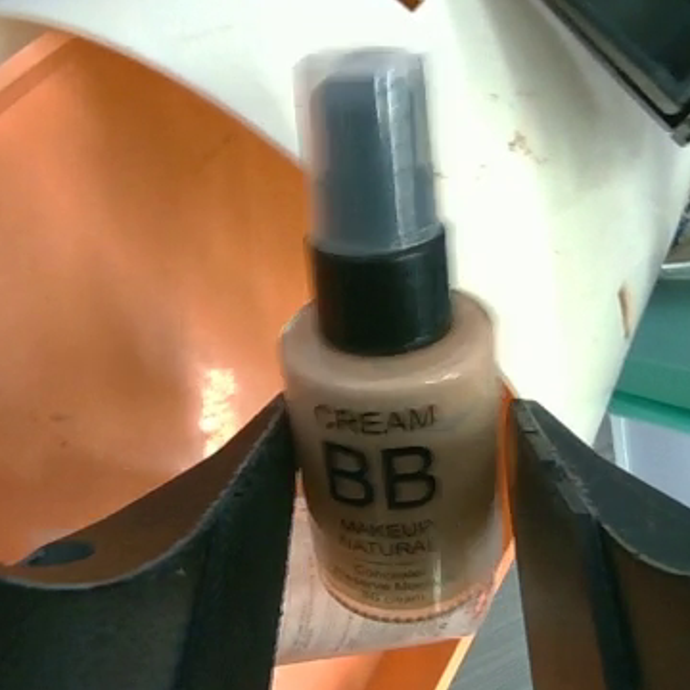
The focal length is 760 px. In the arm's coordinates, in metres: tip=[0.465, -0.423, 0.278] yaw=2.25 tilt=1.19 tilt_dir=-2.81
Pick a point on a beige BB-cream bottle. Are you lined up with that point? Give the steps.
Beige BB-cream bottle: pixel (388, 411)
Spot straight below the gripper: (410, 410)
Gap right in the picture ≈ -0.021 m
Gap up in the picture ≈ -0.002 m
Picture right, in the arm's axes = (cos(yaw), sin(yaw)) = (cos(2.25), sin(2.25)) = (-0.628, 0.778)
Picture up, in the arm's axes = (-sin(yaw), cos(yaw)) = (-0.778, -0.628)
Move = gap right * picture right + gap up * picture up = -0.021 * (-0.628, 0.778) + (-0.002) * (-0.778, -0.628) = (0.015, -0.015) m
Goal = tip + move = (0.465, -0.423) + (0.015, -0.015) = (0.480, -0.438) m
Length of the move = sqrt(0.015^2 + (-0.015)^2) = 0.021 m
Lined up (within 0.02 m)? 0.021 >= 0.02, so no
